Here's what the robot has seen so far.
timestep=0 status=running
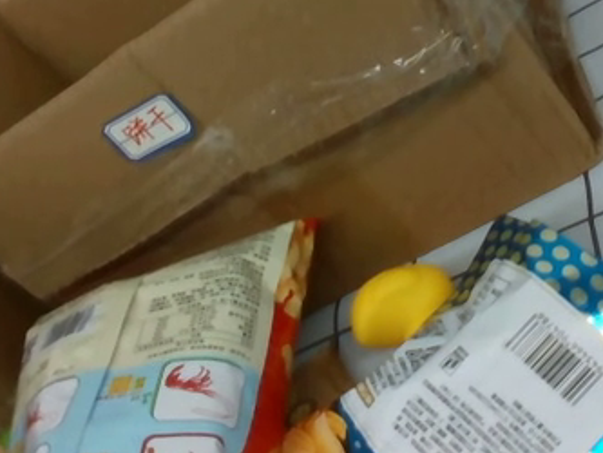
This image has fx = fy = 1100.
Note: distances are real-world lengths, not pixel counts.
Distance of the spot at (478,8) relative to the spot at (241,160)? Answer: Close to 5.0 inches.
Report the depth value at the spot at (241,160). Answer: 19.6 inches.
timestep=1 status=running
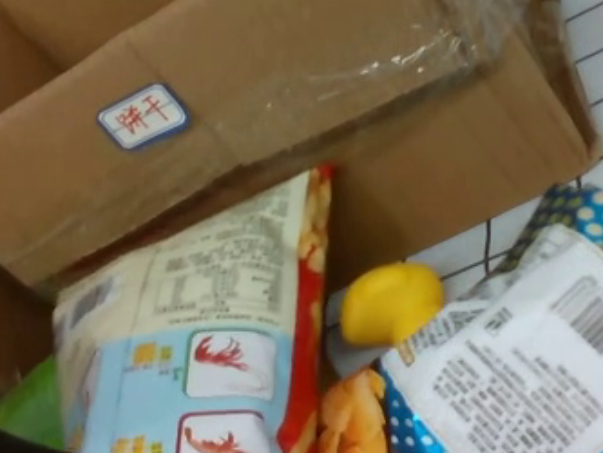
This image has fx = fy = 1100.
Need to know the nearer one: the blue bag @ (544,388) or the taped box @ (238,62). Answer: Going with the blue bag.
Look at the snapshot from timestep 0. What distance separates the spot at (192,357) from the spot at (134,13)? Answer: Close to 10.2 inches.
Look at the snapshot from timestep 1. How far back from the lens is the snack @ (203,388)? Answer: Approximately 16.9 inches.
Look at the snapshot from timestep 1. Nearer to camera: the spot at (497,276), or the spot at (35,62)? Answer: The spot at (497,276) is closest.
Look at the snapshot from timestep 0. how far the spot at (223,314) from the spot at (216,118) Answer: About 3.4 inches.
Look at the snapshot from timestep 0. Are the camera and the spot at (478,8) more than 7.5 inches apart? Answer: Yes
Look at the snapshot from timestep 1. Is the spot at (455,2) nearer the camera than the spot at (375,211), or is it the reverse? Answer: The spot at (455,2) is closer to the camera.
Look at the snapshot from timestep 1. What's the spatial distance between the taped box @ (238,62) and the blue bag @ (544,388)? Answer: The distance is about 7.2 inches.
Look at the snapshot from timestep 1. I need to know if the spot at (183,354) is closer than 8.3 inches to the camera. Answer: No
